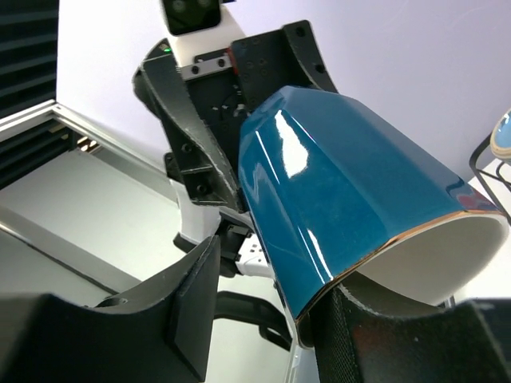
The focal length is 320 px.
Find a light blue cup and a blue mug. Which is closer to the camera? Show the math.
Light blue cup: pixel (497, 133), depth ≈ 35.6 cm
Blue mug: pixel (346, 197), depth ≈ 9.4 cm
Depths: 9.4 < 35.6
Answer: blue mug
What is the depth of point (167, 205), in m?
2.851
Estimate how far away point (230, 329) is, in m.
2.250
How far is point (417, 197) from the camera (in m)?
0.086
